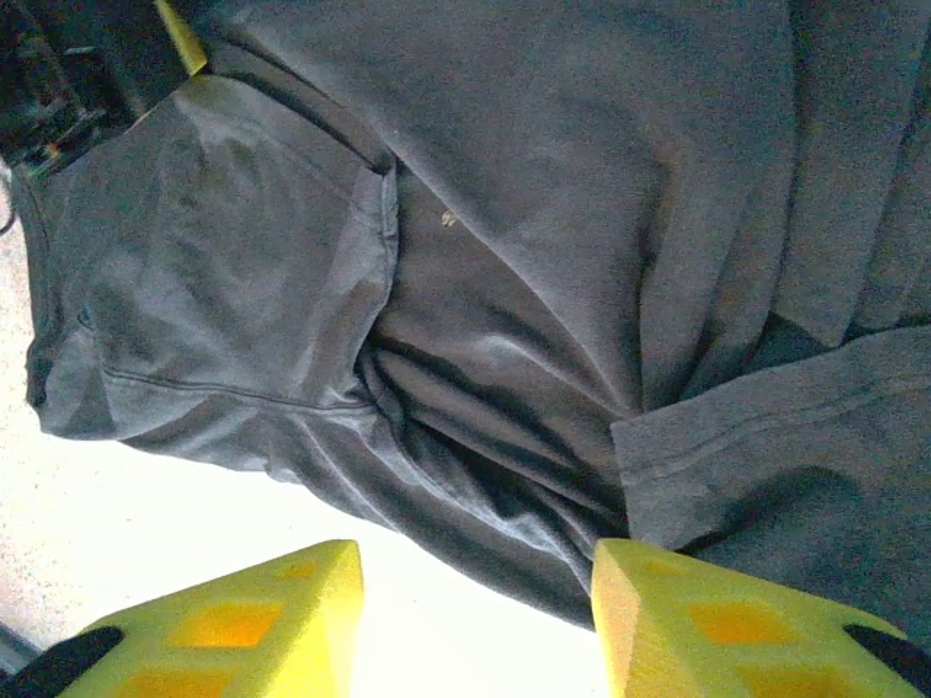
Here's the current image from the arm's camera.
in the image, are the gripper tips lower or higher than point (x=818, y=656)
higher
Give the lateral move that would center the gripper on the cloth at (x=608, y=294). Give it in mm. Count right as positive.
53
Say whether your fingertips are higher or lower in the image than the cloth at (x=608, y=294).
lower
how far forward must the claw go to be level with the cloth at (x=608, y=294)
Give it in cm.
14.2
